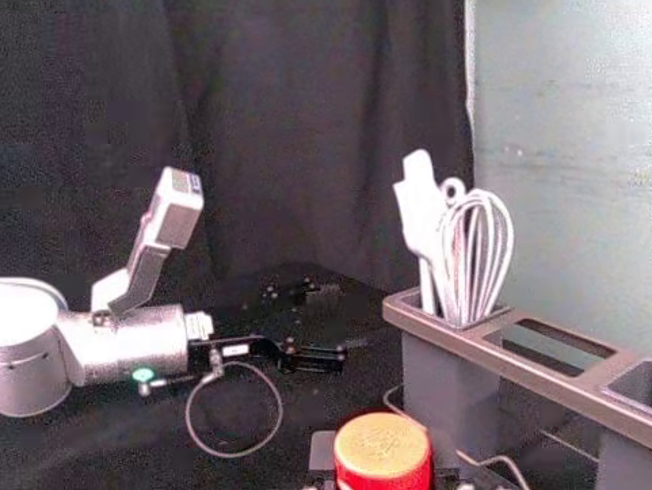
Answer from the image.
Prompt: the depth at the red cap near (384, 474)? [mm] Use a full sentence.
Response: The range from the camera to the red cap near (384, 474) is 129 millimeters.

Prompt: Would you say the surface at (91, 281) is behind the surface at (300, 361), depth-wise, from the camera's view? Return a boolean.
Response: true

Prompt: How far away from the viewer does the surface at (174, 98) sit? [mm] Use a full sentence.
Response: From the lens, the surface at (174, 98) is about 793 millimeters away.

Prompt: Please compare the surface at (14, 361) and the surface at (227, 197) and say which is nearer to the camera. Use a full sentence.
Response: From the camera's viewpoint, the closer of the surface at (14, 361) and the surface at (227, 197) is the surface at (14, 361).

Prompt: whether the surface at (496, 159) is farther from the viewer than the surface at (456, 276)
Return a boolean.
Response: true

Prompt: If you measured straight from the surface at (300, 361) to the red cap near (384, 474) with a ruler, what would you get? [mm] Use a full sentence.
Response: The straight-line distance between the surface at (300, 361) and the red cap near (384, 474) is 328 millimeters.

